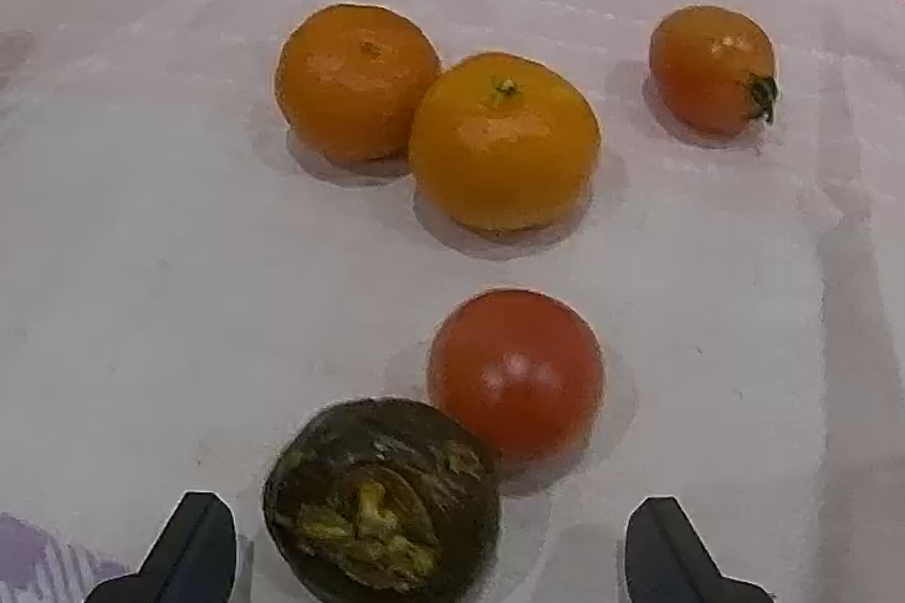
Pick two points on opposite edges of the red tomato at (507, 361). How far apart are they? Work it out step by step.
True size ≈ 3.0 cm
Opposite edges: (452, 310), (587, 434)
Size in pixels = √((587 - 452)² + (434 - 310)²) = 183 px
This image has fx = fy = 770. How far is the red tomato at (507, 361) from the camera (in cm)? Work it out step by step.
Distance from the camera = focal length · true size / size in pixels = 770 · 3.0 / 183 = 12.6 cm
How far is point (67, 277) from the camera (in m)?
0.17
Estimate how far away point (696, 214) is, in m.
0.17
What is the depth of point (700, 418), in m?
0.14
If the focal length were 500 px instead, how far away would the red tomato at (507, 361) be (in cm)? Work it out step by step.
Distance from the camera = focal length · true size / size in pixels = 500 · 3.0 / 183 = 8.2 cm
